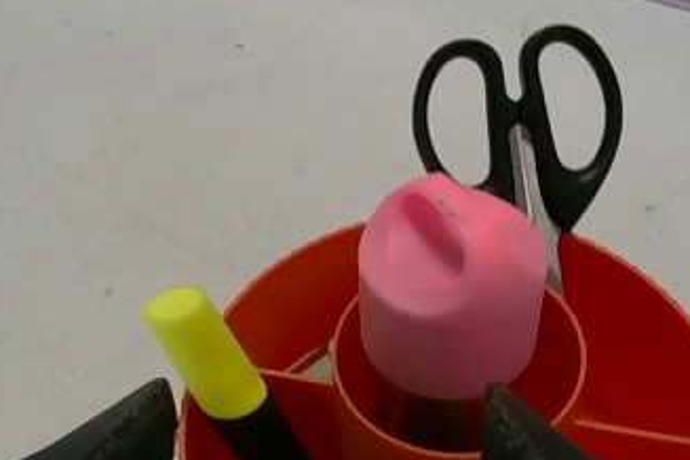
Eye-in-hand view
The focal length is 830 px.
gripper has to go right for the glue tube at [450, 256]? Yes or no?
yes

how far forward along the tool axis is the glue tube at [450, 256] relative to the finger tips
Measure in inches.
1.4

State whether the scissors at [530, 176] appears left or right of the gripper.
right

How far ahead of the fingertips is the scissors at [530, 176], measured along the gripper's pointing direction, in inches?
4.4

